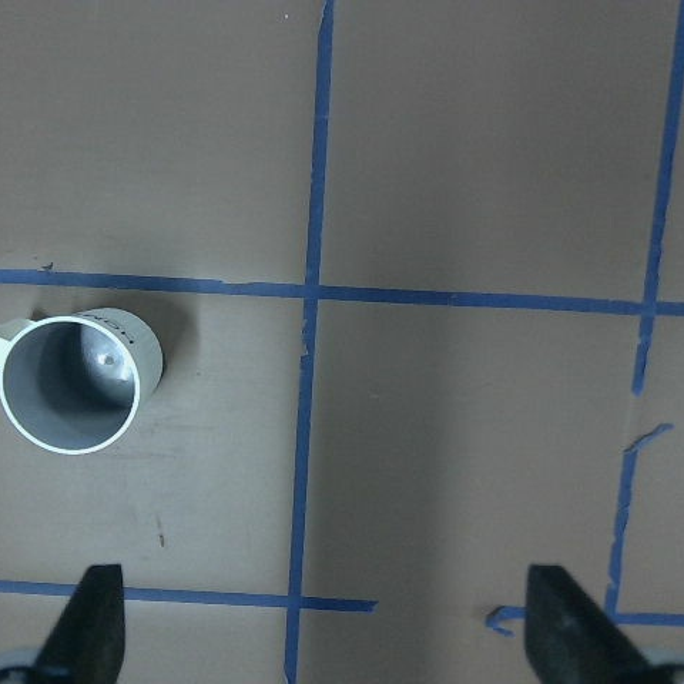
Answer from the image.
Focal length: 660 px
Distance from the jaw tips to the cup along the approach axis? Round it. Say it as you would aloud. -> Thirty-two centimetres
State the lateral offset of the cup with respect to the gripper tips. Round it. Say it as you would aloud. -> Fifteen centimetres to the left
